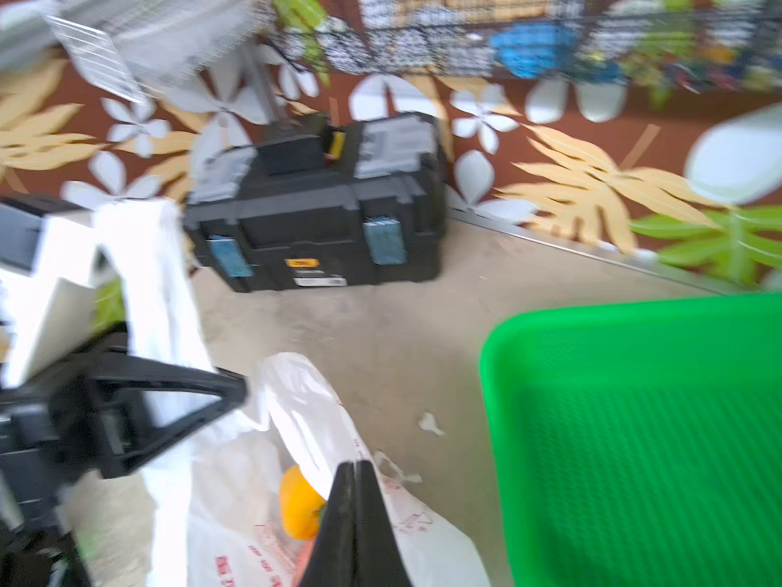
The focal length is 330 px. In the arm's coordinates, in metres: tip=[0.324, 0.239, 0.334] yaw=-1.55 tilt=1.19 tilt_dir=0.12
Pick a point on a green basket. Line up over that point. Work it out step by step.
Green basket: pixel (655, 408)
Where the gripper would land: (431, 566)
Gap right in the image ≈ 0.256 m
Gap up in the image ≈ 0.124 m
Image right, in the arm's axes = (cos(yaw), sin(yaw)) = (cos(-1.55), sin(-1.55)) = (0.021, -1.000)
Image up, in the arm's axes = (-sin(yaw), cos(yaw)) = (1.000, 0.021)
Move = gap right × image right + gap up × image up = 0.256 × (0.021, -1.000) + 0.124 × (1.000, 0.021) = (0.129, -0.253) m
New position = tip + move = (0.324, 0.239) + (0.129, -0.253) = (0.453, -0.014) m
Length of the move = √(0.129² + (-0.253)²) = 0.284 m
Already lined up (within 0.02 m)? 0.284 ≥ 0.02, so no
